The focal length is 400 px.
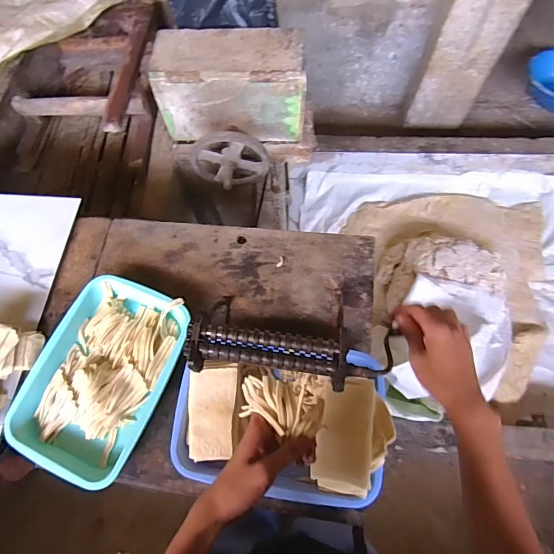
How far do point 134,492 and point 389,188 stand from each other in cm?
153.6

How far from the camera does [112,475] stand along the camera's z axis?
1.951 ft

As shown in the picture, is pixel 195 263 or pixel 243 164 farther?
pixel 243 164

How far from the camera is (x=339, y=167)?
1.714 metres

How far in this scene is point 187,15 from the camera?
0.912 metres

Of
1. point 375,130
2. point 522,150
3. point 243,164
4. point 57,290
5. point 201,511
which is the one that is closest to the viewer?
point 201,511

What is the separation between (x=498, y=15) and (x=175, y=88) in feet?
3.782

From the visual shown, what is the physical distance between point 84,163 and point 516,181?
1.688m

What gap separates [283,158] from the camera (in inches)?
42.83

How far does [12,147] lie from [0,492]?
116.9 cm

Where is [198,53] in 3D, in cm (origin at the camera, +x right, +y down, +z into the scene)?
(-17.9, -50.5, 88.1)

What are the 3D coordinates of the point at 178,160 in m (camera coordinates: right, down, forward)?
(-0.283, -0.328, 1.107)

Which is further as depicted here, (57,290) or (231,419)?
(57,290)

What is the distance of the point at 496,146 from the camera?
1.639 metres

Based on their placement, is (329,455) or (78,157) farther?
(78,157)

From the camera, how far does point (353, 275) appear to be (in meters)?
0.751

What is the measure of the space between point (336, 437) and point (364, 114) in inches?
68.55

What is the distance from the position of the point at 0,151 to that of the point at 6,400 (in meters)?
0.967

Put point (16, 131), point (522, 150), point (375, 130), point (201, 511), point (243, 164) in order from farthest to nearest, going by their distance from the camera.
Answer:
1. point (375, 130)
2. point (522, 150)
3. point (16, 131)
4. point (243, 164)
5. point (201, 511)

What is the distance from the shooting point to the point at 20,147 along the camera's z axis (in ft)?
4.309

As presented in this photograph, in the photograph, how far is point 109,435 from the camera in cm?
65.0

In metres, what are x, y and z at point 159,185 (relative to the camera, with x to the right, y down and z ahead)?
(-0.327, -0.252, 1.081)

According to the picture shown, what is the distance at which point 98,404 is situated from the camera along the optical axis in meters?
0.647
